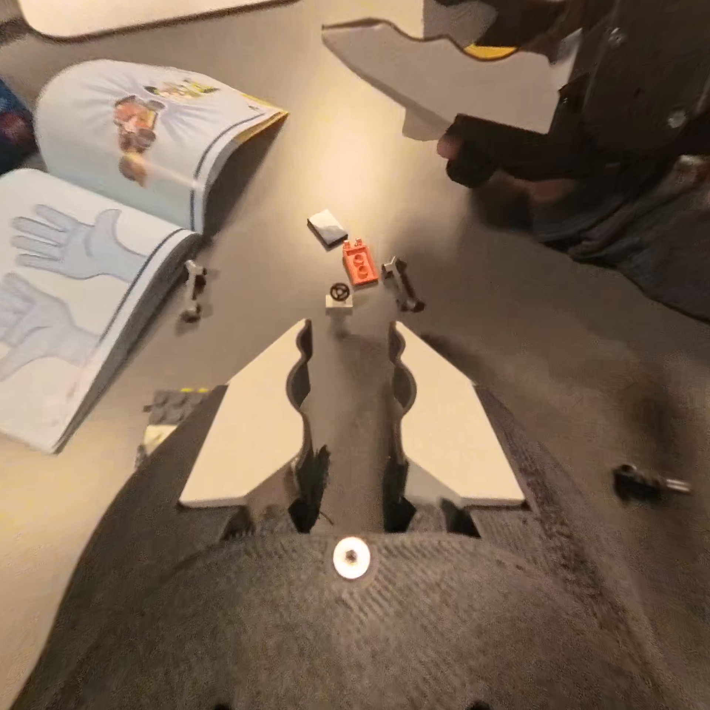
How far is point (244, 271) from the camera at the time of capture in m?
0.181

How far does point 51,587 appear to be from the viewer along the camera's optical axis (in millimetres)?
127

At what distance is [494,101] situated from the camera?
0.405 ft

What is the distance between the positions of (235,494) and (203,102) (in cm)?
23.9

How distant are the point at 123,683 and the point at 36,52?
0.379 meters

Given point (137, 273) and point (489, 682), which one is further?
point (137, 273)

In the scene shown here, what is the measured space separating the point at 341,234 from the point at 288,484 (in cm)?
16.4

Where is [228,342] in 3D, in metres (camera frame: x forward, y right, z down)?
(0.167, -0.071, -0.007)

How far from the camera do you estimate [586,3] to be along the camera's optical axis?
121 mm

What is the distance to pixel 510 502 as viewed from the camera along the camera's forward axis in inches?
2.47

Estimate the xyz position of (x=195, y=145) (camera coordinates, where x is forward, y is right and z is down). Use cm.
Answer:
(16.9, -9.0, -11.9)

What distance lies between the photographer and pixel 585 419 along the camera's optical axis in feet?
0.564

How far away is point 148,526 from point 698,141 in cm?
24.6

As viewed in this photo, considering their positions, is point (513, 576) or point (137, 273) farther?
point (137, 273)

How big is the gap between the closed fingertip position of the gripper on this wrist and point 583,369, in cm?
14.4

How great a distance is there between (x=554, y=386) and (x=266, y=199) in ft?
0.710

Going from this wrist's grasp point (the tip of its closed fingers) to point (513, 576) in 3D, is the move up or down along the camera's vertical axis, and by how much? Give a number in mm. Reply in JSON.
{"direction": "down", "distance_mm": 51}

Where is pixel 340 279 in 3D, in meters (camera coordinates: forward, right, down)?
(0.186, -0.009, -0.047)

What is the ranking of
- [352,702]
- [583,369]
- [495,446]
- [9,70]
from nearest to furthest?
[352,702]
[495,446]
[583,369]
[9,70]

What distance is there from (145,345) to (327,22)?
12.37 inches

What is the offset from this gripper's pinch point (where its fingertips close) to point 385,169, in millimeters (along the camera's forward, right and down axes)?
(64, 22, -119)

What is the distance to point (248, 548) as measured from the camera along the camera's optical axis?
5.1 centimetres

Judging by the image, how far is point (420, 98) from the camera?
12.5cm

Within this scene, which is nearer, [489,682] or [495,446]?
[489,682]

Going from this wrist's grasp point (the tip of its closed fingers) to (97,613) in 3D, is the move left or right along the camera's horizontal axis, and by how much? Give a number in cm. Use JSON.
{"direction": "left", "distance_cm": 4.1}

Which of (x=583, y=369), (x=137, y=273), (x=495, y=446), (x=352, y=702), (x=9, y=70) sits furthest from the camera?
(x=9, y=70)

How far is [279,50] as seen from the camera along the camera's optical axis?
9.57 inches
